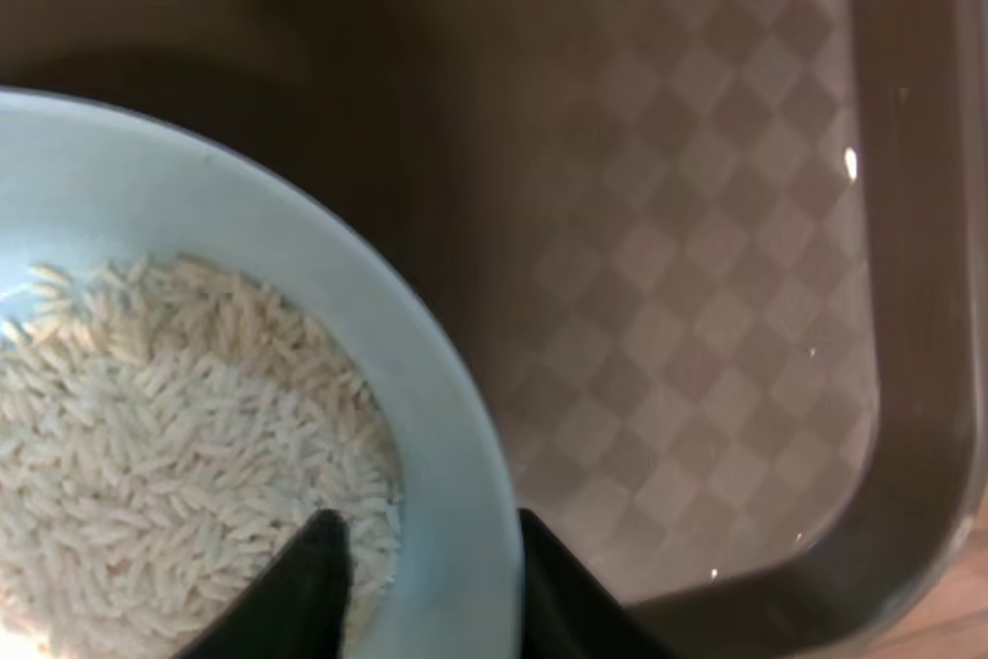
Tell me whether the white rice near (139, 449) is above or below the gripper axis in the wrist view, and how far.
up by 0.8 centimetres

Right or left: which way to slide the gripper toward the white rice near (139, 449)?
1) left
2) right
1

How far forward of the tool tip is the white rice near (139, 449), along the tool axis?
1.3 centimetres

